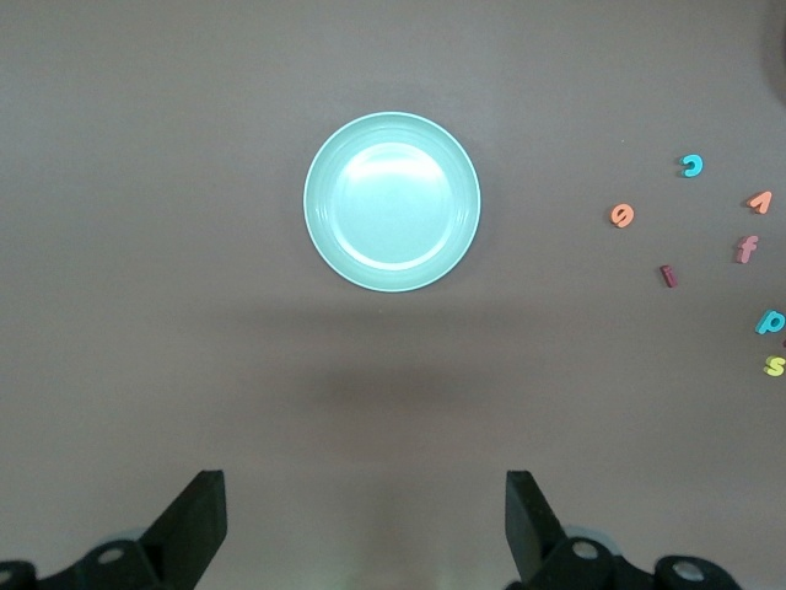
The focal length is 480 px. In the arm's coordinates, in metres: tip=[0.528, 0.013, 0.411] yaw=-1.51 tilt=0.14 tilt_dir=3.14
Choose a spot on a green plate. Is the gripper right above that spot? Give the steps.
Green plate: pixel (391, 199)
Going straight down, the gripper lands at: (390, 275)
Offset right in the image ≈ 0.001 m
Offset up in the image ≈ 0.086 m
Image right, in the arm's axes = (cos(yaw), sin(yaw)) = (cos(-1.51), sin(-1.51)) = (0.061, -0.998)
Image up, in the arm's axes = (-sin(yaw), cos(yaw)) = (0.998, 0.061)
Move = offset right × image right + offset up × image up = 0.001 × (0.061, -0.998) + 0.086 × (0.998, 0.061) = (0.086, 0.004) m
New position = tip + move = (0.528, 0.013) + (0.086, 0.004) = (0.614, 0.017) m
Distance to move = √(0.086² + 0.004²) = 0.086 m
Lined up (within 0.02 m)? 0.086 ≥ 0.02, so no
